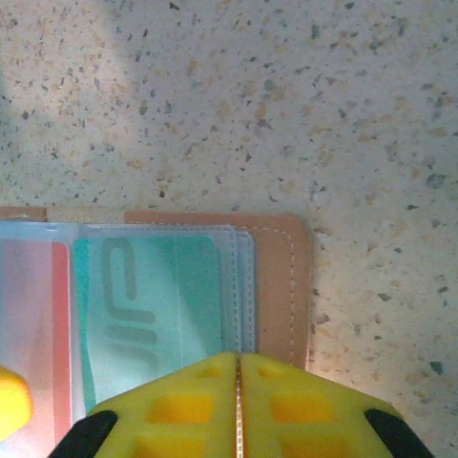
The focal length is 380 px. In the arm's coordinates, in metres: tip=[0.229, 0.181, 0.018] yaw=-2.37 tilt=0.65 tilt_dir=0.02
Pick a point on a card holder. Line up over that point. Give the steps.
Card holder: at (280, 277)
Spot straight below the gripper: (256, 358)
Error right in the image ≈ 0.009 m
Error up in the image ≈ 0.023 m
Image right, in the arm's axes = (cos(yaw), sin(yaw)) = (cos(-2.37), sin(-2.37)) = (-0.717, -0.697)
Image up, in the arm's axes = (-sin(yaw), cos(yaw)) = (0.697, -0.717)
Move = error right * image right + error up * image up = 0.009 * (-0.717, -0.697) + 0.023 * (0.697, -0.717) = (0.010, -0.023) m
Goal = tip + move = (0.229, 0.181) + (0.010, -0.023) = (0.239, 0.158) m
Length of the move = sqrt(0.010^2 + (-0.023)^2) = 0.025 m
Lined up before the move (within 0.02 m)? 0.025 >= 0.02, so no
